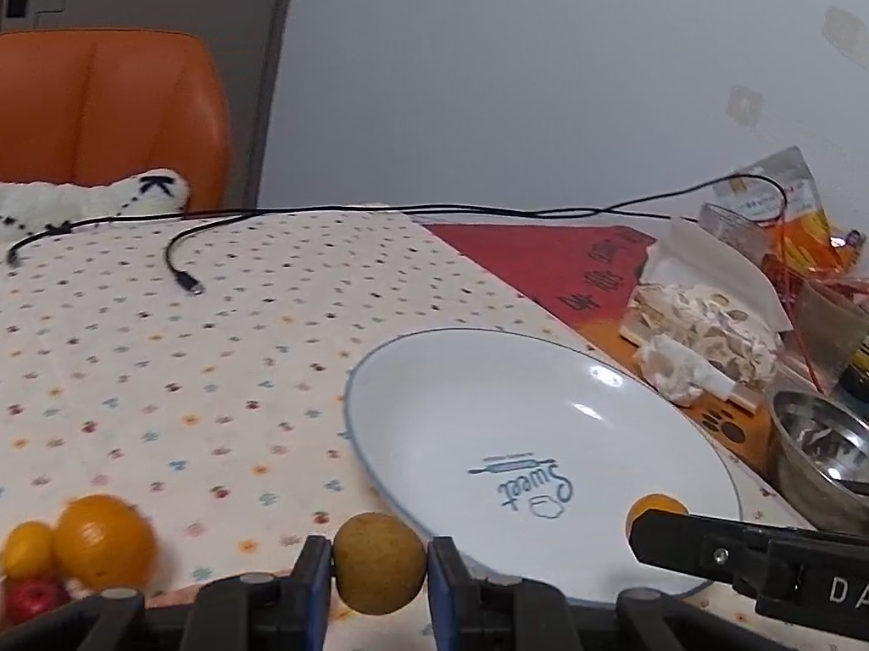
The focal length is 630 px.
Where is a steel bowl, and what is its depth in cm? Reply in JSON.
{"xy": [843, 460], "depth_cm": 38.2}
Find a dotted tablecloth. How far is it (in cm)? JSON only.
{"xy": [51, 380], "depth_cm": 31.1}
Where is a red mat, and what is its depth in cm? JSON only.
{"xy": [534, 253], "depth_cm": 65.8}
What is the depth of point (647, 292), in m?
0.489
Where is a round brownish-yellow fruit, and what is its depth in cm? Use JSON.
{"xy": [379, 564], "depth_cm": 14.5}
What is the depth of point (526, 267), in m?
0.618
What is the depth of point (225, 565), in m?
0.240
